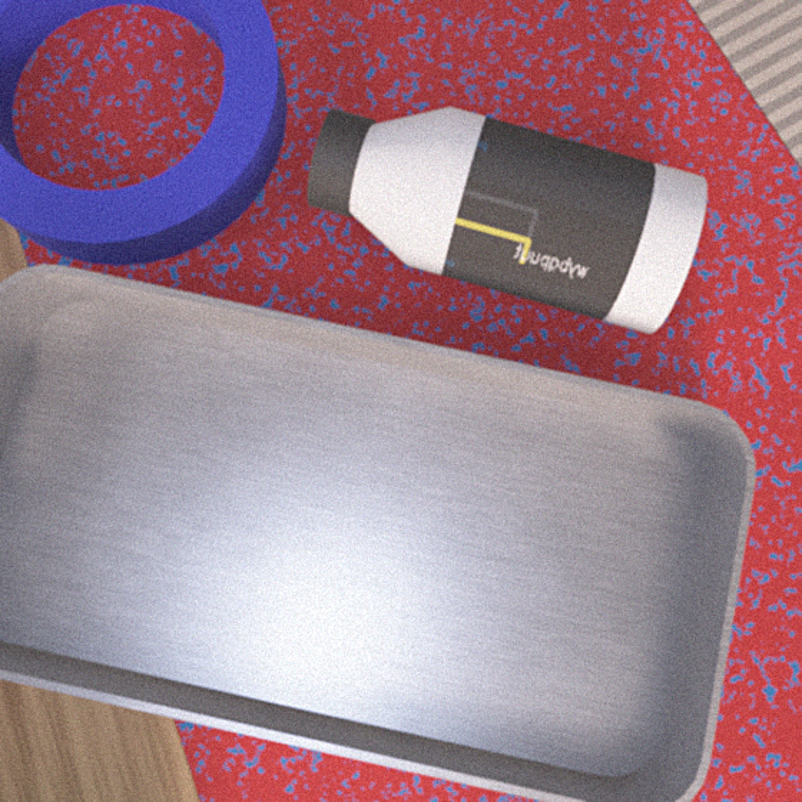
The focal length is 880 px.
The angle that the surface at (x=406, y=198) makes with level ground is 42 degrees.
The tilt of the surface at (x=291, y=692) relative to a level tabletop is 0 degrees.
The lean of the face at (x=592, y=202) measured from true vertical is 88 degrees.
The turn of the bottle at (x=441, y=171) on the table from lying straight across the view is 16 degrees.
